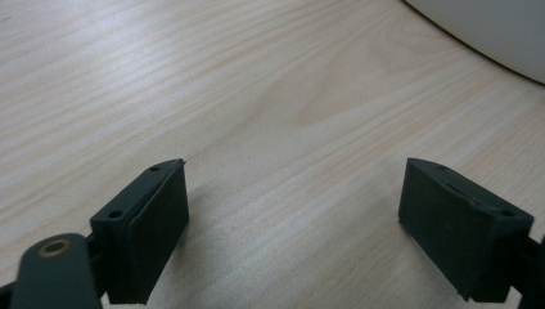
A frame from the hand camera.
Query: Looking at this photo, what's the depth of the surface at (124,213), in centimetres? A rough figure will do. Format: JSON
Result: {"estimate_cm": 6}
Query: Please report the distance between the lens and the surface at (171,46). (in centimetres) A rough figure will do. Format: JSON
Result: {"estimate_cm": 15}
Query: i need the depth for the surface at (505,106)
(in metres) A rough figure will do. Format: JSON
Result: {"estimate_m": 0.13}
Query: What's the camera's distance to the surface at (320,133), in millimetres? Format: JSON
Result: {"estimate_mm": 124}
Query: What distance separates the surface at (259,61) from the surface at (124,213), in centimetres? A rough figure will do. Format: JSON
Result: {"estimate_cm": 11}
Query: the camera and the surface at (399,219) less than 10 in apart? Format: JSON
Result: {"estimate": true}
